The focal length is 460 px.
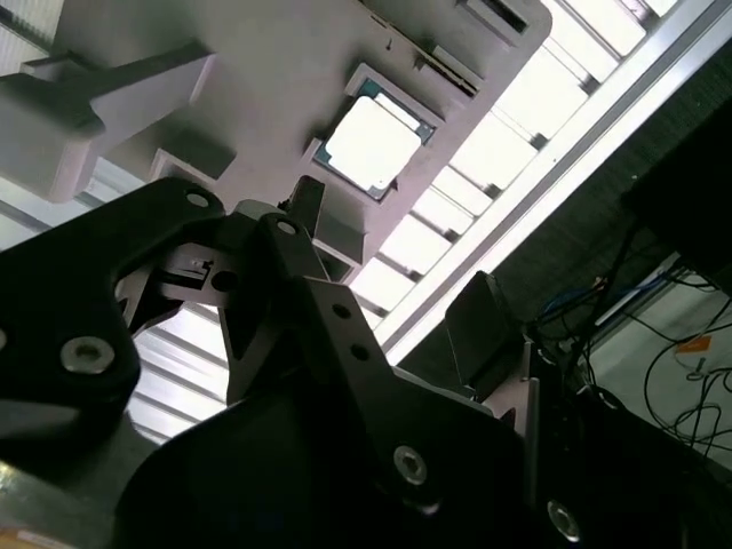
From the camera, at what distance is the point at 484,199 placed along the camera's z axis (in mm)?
292

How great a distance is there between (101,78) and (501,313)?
15.6 centimetres

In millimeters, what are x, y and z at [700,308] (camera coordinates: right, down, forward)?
(876, 97, 1168)

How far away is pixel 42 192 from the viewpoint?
13.8 centimetres

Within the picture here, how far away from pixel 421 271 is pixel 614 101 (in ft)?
0.514

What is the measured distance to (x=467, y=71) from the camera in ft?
0.738

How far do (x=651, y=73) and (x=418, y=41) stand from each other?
132 mm

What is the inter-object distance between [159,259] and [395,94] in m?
0.183

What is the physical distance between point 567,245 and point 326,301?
1285mm

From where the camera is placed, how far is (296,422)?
7.2cm

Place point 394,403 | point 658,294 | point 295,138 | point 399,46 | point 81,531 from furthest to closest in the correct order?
point 658,294
point 295,138
point 399,46
point 394,403
point 81,531

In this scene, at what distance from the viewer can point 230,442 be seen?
0.064 metres

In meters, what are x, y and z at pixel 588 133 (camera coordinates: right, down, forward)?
(0.133, -0.082, 0.268)

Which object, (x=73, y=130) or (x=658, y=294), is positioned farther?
(x=658, y=294)

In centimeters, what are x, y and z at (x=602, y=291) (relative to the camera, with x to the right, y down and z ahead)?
(60.5, 5.1, 114.8)

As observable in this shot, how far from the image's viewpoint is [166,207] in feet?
0.328

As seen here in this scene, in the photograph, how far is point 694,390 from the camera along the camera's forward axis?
1.341 meters

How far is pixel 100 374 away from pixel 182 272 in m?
0.048

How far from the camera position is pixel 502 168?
0.920ft

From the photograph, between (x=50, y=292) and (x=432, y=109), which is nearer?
(x=50, y=292)

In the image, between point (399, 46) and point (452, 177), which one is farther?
point (452, 177)

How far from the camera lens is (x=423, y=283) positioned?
32.8cm

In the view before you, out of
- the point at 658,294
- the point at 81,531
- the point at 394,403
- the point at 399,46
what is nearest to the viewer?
the point at 81,531
